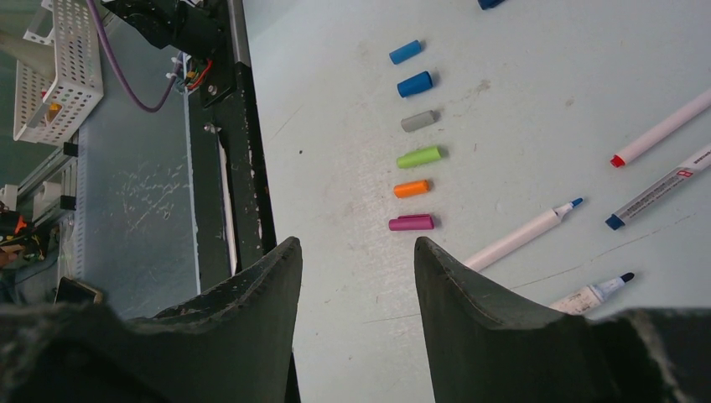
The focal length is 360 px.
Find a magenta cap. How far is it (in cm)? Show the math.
Location: (408, 222)
Opposite edges: (388, 223), (432, 221)
Span in pixels = √((432 - 388)² + (223 - 221)²) = 44 px
Physical span ≈ 4.2 cm
Depth = focal length × physical span / span in pixels = 360 × 4.2 / 44 = 34.4 cm
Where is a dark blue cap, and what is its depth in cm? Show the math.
Location: (418, 83)
Opposite edges: (399, 93), (430, 78)
Span in pixels = √((430 - 399)² + (93 - 78)²) = 34 px
Physical span ≈ 3.2 cm
Depth = focal length × physical span / span in pixels = 360 × 3.2 / 34 = 33.9 cm
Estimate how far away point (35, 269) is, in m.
0.793
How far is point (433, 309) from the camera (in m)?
0.111
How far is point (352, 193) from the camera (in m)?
0.374
